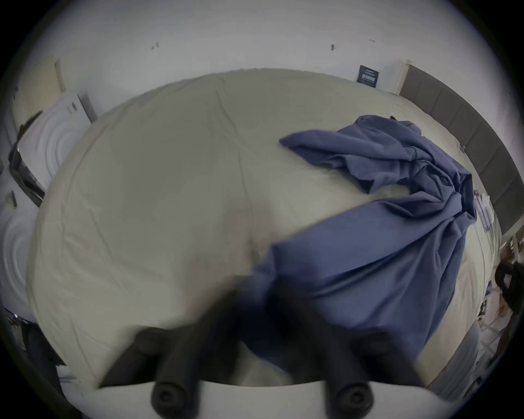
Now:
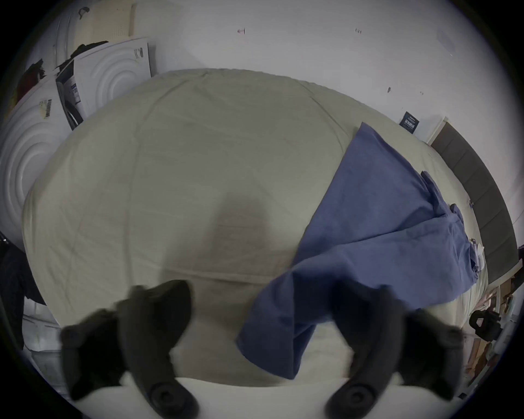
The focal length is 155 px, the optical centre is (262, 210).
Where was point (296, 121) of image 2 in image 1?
[166, 147]
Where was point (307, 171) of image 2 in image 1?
[146, 232]
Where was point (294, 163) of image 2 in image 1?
[136, 225]
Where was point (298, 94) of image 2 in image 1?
[201, 95]
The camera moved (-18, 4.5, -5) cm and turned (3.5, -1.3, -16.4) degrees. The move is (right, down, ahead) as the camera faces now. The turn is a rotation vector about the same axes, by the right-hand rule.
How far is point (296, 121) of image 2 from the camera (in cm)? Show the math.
Match in image 1: (166, 147)
Lens distortion: too large to triangulate
Depth by eye ≈ 26.2 cm
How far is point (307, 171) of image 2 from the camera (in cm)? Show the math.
Match in image 1: (146, 232)
Lens distortion: too large to triangulate
Depth by eye ≈ 18.6 cm
